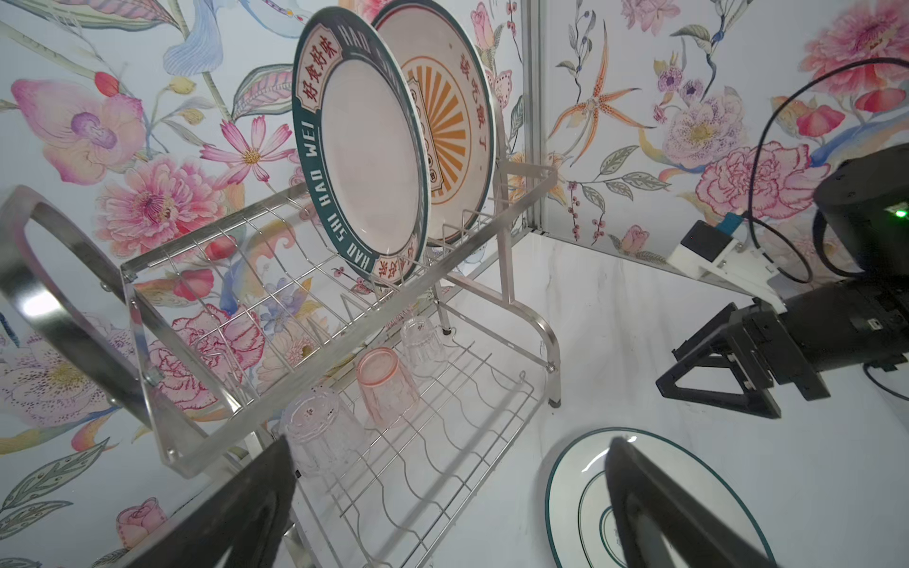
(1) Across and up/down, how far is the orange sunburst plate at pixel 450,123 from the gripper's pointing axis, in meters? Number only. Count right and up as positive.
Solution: [0.004, 0.073]
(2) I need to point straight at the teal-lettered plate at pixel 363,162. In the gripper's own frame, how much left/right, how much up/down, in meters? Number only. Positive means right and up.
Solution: [-0.075, 0.043]
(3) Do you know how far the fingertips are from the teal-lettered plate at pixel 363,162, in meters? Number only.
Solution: 0.261
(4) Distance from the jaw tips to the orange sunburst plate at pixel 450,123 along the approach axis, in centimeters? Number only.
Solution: 25.3
